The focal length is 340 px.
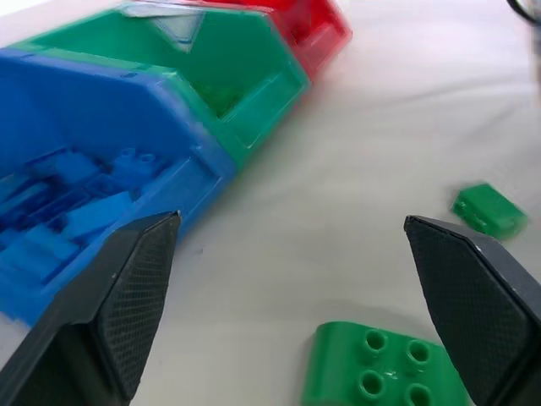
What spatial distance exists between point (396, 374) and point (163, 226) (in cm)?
9.9

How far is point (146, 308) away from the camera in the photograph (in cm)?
7.4

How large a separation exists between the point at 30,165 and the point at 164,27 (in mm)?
156

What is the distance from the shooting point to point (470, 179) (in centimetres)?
22.2

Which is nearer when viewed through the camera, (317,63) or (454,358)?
(454,358)

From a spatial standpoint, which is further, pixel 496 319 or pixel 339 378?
pixel 339 378

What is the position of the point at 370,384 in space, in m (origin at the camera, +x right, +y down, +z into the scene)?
(0.037, 0.066, 0.120)

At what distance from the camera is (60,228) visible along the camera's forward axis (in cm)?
18.1

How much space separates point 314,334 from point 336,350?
0.067ft

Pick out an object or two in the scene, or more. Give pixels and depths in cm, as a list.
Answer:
- oblong green block (389,372): 12.2 cm

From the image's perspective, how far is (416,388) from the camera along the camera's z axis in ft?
0.376

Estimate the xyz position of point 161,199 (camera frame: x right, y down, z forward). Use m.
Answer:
(-0.053, -0.003, 0.163)

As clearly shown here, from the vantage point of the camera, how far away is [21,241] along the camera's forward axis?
0.525 feet

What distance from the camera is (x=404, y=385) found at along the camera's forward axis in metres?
0.118

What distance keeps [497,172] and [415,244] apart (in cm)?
17.2

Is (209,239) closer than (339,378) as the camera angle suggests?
No

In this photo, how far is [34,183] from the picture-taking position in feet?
0.735

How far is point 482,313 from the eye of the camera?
6.7cm
